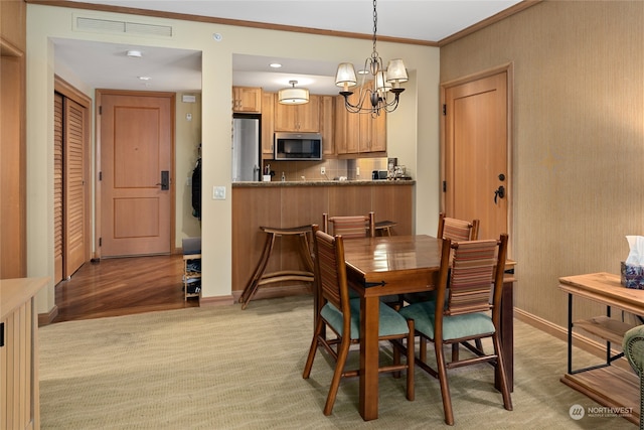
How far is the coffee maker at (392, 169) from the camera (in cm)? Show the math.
Edges: (392, 157), (392, 178)
Real size ≈ 23.8 cm
Size in the image = 178 − 157 = 21 px
Focal length ≈ 450 px
Depth = focal length × real size ÷ size in the image = 450 × 23.8 ÷ 21 = 510.0 cm
